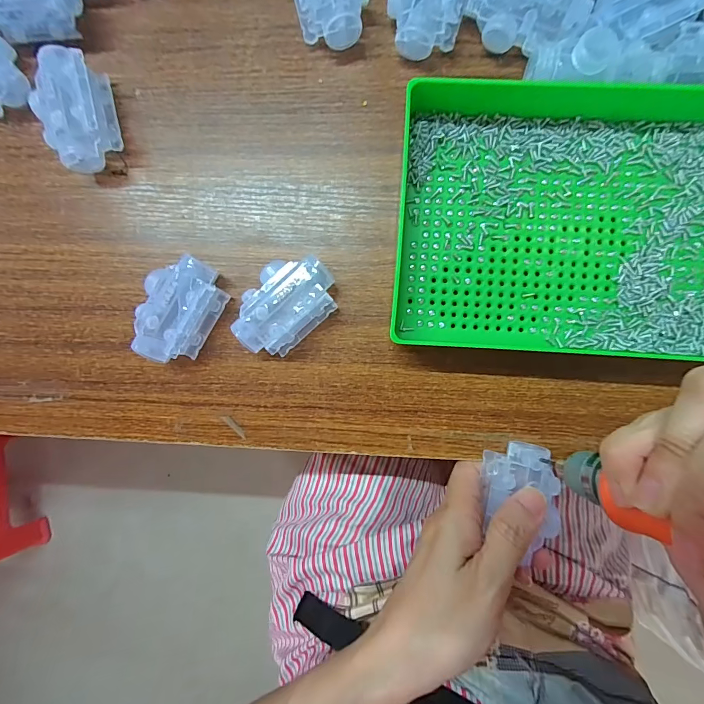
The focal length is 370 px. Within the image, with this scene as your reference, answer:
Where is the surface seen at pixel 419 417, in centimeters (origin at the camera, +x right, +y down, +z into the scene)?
(4.6, 4.4, 25.0)

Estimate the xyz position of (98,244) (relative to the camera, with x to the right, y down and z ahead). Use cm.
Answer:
(-17.7, -7.5, 25.8)

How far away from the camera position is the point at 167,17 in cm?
25.1

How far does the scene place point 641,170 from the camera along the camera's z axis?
22.3 cm

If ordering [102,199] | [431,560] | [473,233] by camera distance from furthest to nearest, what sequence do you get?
[102,199]
[473,233]
[431,560]

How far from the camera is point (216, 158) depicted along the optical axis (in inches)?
9.90

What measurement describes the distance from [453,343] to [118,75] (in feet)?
0.951

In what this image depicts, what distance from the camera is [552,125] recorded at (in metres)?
0.225

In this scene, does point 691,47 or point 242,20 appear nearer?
point 691,47

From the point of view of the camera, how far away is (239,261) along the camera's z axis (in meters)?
0.254

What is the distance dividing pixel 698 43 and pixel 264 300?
287 millimetres

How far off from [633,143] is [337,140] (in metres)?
0.182

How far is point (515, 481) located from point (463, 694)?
0.182 m

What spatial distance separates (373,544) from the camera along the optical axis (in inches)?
13.41

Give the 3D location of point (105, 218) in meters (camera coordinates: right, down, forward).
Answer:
(-0.172, -0.093, 0.256)

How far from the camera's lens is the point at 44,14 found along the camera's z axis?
0.237 m

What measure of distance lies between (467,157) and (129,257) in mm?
236

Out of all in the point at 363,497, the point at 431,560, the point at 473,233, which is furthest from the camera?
the point at 363,497

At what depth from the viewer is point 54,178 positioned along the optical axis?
0.256 m

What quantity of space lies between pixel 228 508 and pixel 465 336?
104.5 centimetres

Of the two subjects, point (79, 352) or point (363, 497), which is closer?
point (79, 352)

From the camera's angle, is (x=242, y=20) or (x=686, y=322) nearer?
(x=686, y=322)

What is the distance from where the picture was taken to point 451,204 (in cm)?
23.3
